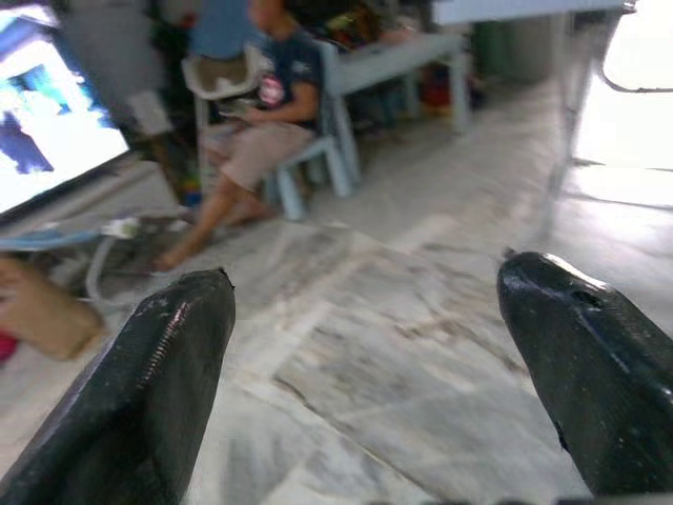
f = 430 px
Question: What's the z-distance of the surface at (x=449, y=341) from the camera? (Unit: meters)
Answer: Judging by eye, the surface at (x=449, y=341) is 1.108 m from the camera.

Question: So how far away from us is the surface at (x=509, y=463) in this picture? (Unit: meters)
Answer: From where the picture was taken, the surface at (x=509, y=463) is about 0.840 m away.

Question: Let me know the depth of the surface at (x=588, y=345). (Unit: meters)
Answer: The surface at (x=588, y=345) has a depth from the camera of 0.069 m.

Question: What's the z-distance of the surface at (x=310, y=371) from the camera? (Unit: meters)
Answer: The picture puts the surface at (x=310, y=371) at a depth of 1.139 m.

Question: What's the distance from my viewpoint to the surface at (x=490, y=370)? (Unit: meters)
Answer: The surface at (x=490, y=370) appears at a camera distance of 1.009 m.

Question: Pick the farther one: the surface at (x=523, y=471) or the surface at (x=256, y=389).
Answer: Of the pair the surface at (x=523, y=471) and the surface at (x=256, y=389), the one farther out is the surface at (x=256, y=389).

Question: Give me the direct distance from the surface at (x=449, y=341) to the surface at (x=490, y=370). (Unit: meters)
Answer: The real-world distance between the surface at (x=449, y=341) and the surface at (x=490, y=370) is approximately 0.132 m.

